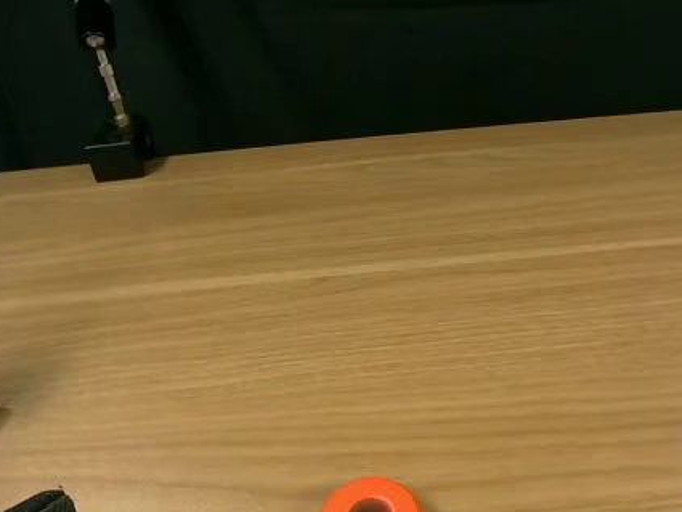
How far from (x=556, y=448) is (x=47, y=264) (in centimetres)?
38.2

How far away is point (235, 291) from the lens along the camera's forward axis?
1.353 feet

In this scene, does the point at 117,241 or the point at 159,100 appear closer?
the point at 117,241

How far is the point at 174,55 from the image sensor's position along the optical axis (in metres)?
0.70

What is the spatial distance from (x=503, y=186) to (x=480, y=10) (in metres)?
0.25

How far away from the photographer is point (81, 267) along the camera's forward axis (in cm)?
46.3

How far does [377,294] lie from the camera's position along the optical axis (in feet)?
1.29

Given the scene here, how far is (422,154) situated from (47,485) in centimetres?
39.7

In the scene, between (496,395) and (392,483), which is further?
(496,395)

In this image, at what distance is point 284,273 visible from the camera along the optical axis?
42.5 centimetres

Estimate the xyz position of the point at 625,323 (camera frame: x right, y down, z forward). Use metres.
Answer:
(0.160, 0.038, 0.340)

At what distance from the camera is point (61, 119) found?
726 millimetres

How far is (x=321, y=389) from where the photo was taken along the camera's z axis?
32.6 centimetres

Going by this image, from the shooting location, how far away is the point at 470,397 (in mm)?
307

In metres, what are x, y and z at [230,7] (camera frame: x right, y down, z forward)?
(-0.114, -0.258, 0.671)

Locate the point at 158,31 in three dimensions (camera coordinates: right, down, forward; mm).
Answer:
(-194, -239, 691)

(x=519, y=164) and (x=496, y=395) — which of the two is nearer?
(x=496, y=395)

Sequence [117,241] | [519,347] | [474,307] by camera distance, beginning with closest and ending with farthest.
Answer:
[519,347], [474,307], [117,241]

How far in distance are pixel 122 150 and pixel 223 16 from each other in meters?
0.20

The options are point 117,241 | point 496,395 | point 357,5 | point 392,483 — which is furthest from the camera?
point 357,5

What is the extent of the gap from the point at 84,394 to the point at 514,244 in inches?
11.16

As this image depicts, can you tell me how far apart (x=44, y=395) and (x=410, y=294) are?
0.714ft

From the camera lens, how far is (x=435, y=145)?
1.908 feet
